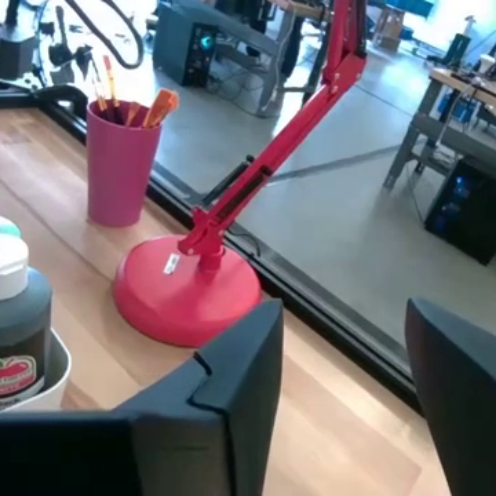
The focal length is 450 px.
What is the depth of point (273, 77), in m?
3.309
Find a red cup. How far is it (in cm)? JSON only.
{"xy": [123, 145], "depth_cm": 46.7}
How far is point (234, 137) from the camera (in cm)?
301.6
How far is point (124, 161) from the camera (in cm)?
47.9
